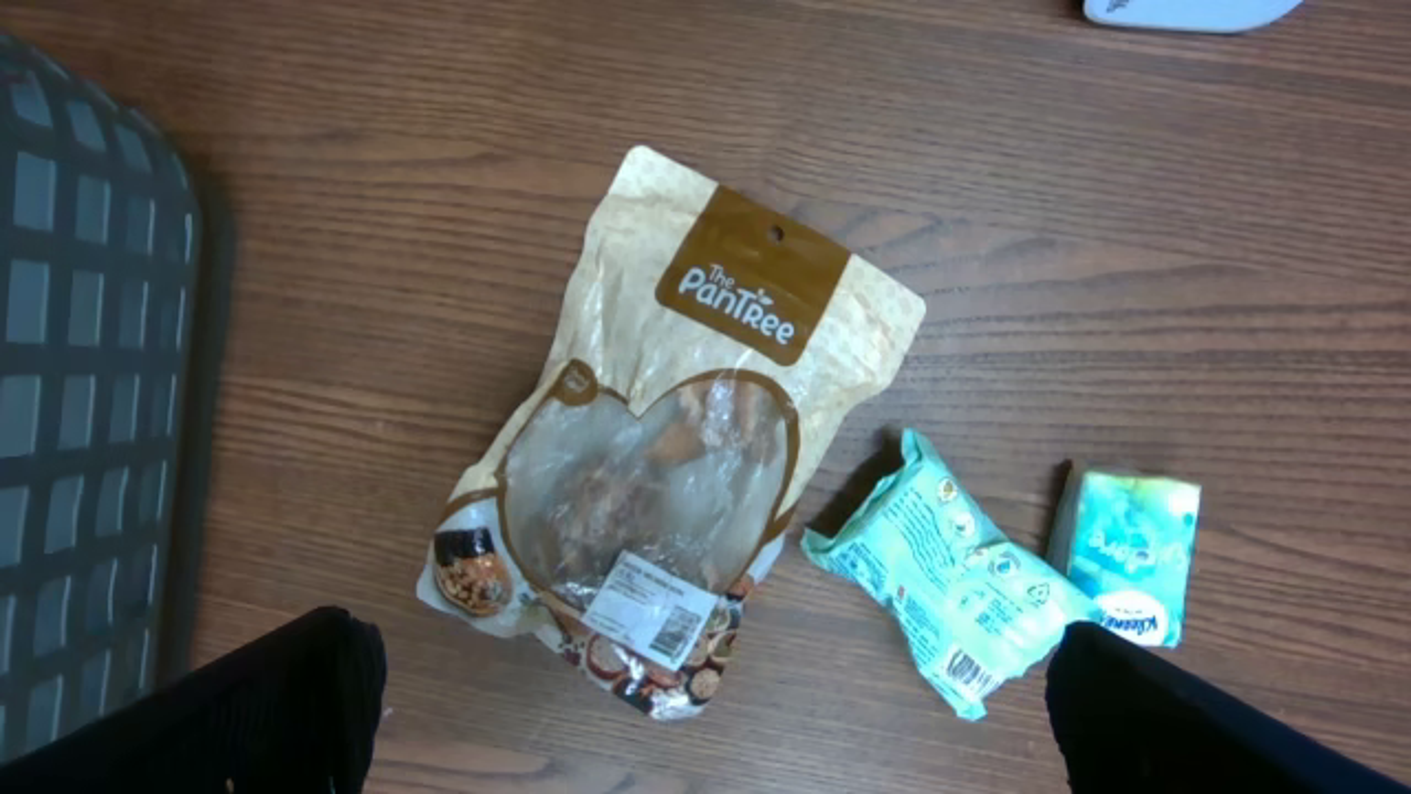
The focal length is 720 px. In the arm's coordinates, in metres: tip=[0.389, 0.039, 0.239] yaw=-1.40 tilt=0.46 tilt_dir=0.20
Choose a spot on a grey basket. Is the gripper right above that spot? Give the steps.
Grey basket: pixel (100, 210)
Spot straight below the gripper: (713, 477)
Error right in the picture ≈ -0.215 m
Error up in the picture ≈ 0.098 m
Picture right, in the arm's axes = (cos(yaw), sin(yaw)) = (cos(-1.40), sin(-1.40)) = (0.170, -0.985)
Picture up, in the arm's axes = (-sin(yaw), cos(yaw)) = (0.985, 0.170)
Move = error right × picture right + error up × picture up = -0.215 × (0.170, -0.985) + 0.098 × (0.985, 0.170) = (0.060, 0.228) m
New position = tip + move = (0.389, 0.039) + (0.060, 0.228) = (0.449, 0.267) m
Distance to move = √(0.060² + 0.228²) = 0.236 m
Lined up (within 0.02 m)? 0.236 ≥ 0.02, so no
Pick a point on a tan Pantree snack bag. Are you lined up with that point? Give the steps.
Tan Pantree snack bag: pixel (737, 329)
Spot straight below the gripper: (713, 477)
Error right in the picture ≈ 0.010 m
Error up in the picture ≈ 0.063 m
Picture right, in the arm's axes = (cos(yaw), sin(yaw)) = (cos(-1.40), sin(-1.40)) = (0.170, -0.985)
Picture up, in the arm's axes = (-sin(yaw), cos(yaw)) = (0.985, 0.170)
Move = error right × picture right + error up × picture up = 0.010 × (0.170, -0.985) + 0.063 × (0.985, 0.170) = (0.064, 0.001) m
New position = tip + move = (0.389, 0.039) + (0.064, 0.001) = (0.453, 0.040) m
Distance to move = √(0.064² + 0.001²) = 0.064 m
Lined up (within 0.02 m)? 0.064 ≥ 0.02, so no
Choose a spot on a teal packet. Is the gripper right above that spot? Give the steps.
Teal packet: pixel (982, 605)
Spot straight below the gripper: (713, 477)
Error right in the picture ≈ 0.117 m
Error up in the picture ≈ -0.055 m
Picture right, in the arm's axes = (cos(yaw), sin(yaw)) = (cos(-1.40), sin(-1.40)) = (0.170, -0.985)
Picture up, in the arm's axes = (-sin(yaw), cos(yaw)) = (0.985, 0.170)
Move = error right × picture right + error up × picture up = 0.117 × (0.170, -0.985) + (-0.055) × (0.985, 0.170) = (-0.034, -0.125) m
New position = tip + move = (0.389, 0.039) + (-0.034, -0.125) = (0.355, -0.086) m
Distance to move = √((-0.034)² + (-0.125)²) = 0.130 m
Lined up (within 0.02 m)? 0.130 ≥ 0.02, so no
